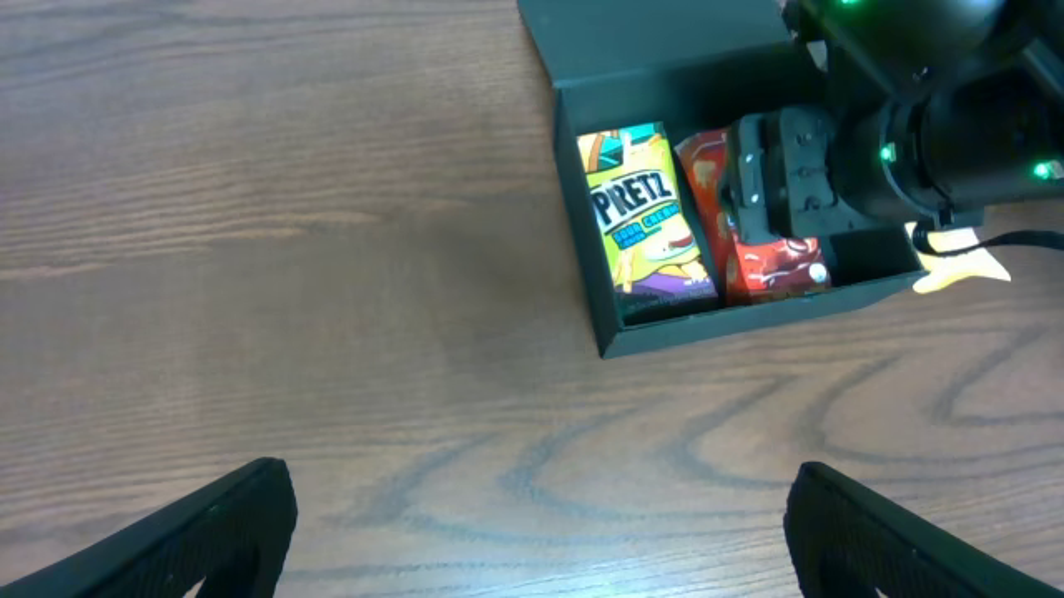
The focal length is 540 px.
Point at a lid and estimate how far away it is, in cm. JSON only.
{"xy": [600, 39], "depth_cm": 40.8}
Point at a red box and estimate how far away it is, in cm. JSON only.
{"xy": [777, 271], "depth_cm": 36.1}
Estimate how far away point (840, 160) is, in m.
0.252
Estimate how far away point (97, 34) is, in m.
0.490
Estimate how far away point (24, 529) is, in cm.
36.4
